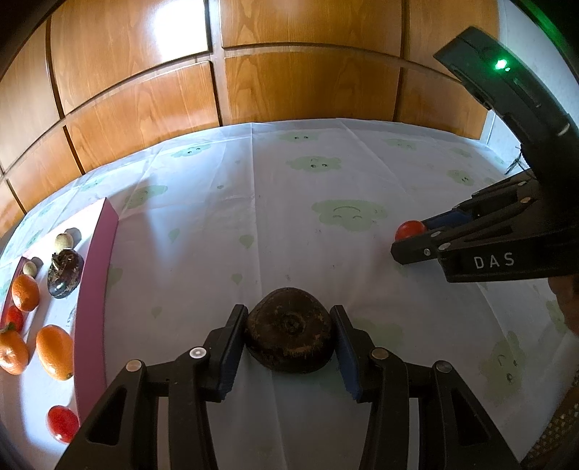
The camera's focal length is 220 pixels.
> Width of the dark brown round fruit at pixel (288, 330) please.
4.0 cm
